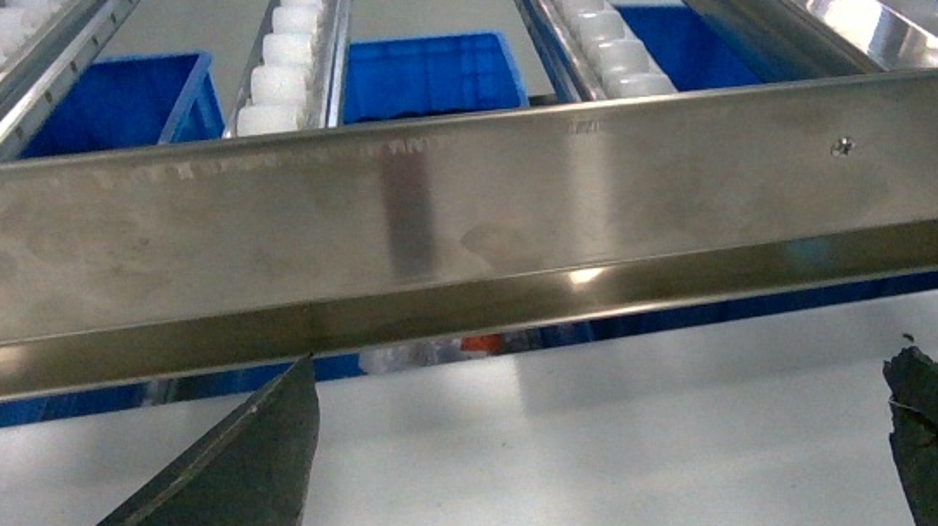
Q: Approach-axis distance from fingertips to the steel shelf rail at 521,227, please.
A. 228 millimetres
B. 131 millimetres
A: B. 131 millimetres
Q: Gripper needs to go left or right to reach the steel shelf rail at 521,227?
A. right
B. left
A: B. left
